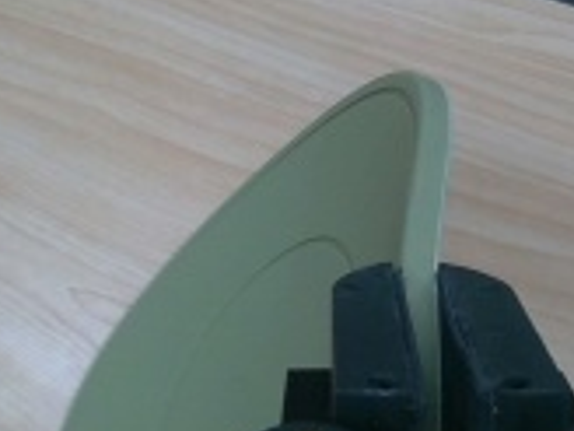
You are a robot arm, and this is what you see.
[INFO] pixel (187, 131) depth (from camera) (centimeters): 28.0
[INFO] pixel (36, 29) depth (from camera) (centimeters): 31.5
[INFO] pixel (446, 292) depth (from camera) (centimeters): 10.1
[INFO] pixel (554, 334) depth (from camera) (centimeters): 22.4
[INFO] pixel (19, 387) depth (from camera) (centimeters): 23.2
